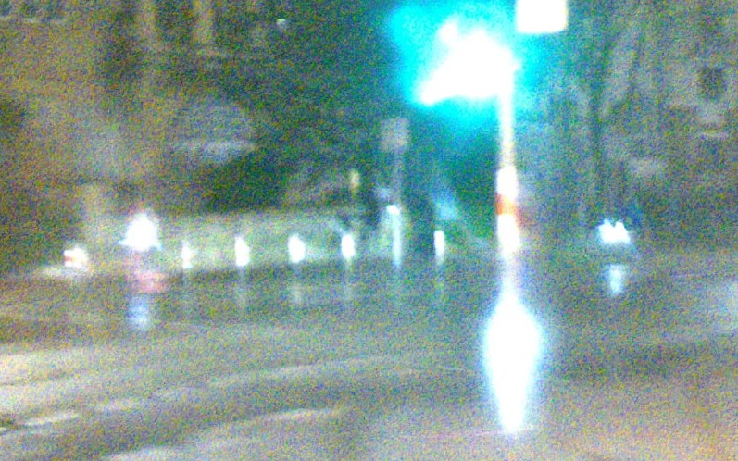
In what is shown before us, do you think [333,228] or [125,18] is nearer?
[333,228]

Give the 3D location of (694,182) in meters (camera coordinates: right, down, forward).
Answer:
(13.45, -1.89, 61.70)

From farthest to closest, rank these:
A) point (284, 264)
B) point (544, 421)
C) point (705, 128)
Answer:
1. point (705, 128)
2. point (284, 264)
3. point (544, 421)

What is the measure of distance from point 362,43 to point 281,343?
73.7 ft

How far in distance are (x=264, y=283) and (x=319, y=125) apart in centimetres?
1439

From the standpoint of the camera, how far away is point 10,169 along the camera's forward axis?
34587mm

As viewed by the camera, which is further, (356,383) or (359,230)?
(359,230)

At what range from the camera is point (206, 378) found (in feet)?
46.8

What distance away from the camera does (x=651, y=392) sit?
12.1 m

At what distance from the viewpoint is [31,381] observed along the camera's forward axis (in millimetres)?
13743

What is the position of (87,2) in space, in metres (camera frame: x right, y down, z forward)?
(-7.71, -5.95, 40.94)

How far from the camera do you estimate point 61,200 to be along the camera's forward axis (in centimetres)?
3375

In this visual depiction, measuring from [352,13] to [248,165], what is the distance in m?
5.07

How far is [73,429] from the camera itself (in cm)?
1081

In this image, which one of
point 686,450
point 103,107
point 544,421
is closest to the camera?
point 686,450

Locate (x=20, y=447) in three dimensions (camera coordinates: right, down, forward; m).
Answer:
(-2.32, 1.38, 10.03)

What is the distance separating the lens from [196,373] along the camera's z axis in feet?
47.5

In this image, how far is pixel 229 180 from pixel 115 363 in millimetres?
25924

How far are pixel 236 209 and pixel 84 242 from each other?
719 cm

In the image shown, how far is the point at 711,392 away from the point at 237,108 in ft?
103

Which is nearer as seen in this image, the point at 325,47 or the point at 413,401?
the point at 413,401

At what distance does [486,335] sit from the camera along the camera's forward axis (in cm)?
1038

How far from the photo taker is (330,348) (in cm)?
1678
